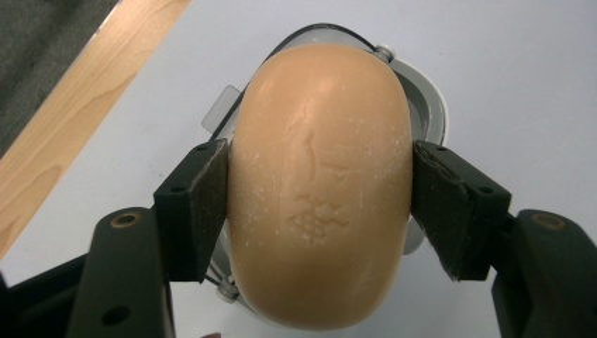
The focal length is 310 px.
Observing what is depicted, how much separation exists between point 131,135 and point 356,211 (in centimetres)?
17.1

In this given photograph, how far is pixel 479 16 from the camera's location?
185 millimetres

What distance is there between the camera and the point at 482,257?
74 mm

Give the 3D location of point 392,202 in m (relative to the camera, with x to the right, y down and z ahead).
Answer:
(0.027, 0.009, 0.085)

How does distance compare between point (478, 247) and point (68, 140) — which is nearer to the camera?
point (478, 247)

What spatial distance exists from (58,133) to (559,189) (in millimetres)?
328

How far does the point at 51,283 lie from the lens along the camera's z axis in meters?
0.063

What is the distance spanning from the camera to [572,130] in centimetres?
17.1

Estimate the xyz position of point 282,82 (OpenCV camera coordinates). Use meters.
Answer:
(-0.004, -0.024, 0.086)

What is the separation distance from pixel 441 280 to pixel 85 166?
0.227 meters

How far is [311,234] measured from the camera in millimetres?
79

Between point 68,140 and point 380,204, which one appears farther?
point 68,140

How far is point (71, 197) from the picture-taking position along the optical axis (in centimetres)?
19.3

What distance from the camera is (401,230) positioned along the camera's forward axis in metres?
0.089

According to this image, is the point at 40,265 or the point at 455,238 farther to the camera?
the point at 40,265

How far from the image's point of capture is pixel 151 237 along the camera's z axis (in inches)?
2.55

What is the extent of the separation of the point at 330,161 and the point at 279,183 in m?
0.014

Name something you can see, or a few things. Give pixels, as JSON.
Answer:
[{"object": "clear dish", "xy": [428, 106]}]
